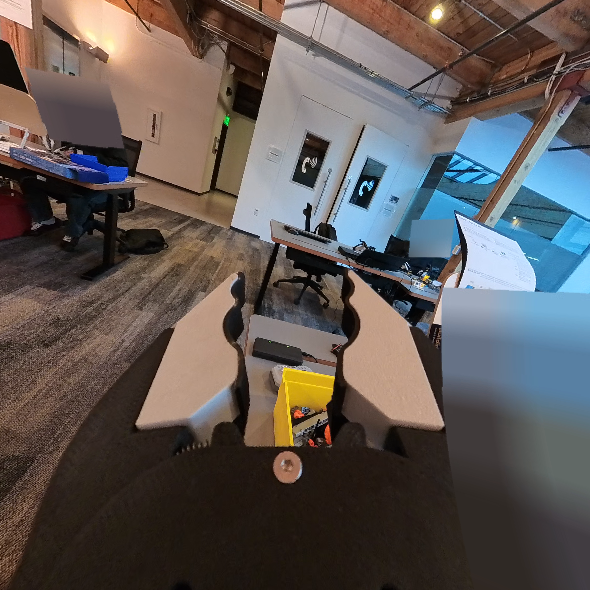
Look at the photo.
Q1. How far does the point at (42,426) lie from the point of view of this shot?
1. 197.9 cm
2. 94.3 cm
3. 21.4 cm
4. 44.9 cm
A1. 2

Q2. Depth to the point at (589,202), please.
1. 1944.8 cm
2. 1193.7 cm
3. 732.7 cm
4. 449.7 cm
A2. 4

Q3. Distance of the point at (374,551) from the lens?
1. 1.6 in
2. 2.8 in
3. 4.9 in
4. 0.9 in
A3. 1

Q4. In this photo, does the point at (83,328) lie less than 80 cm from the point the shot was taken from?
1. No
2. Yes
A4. 1

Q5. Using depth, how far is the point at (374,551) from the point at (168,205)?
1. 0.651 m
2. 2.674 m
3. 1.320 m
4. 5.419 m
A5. 4

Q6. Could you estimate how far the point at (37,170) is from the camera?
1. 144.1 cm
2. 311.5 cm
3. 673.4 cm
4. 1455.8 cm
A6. 1

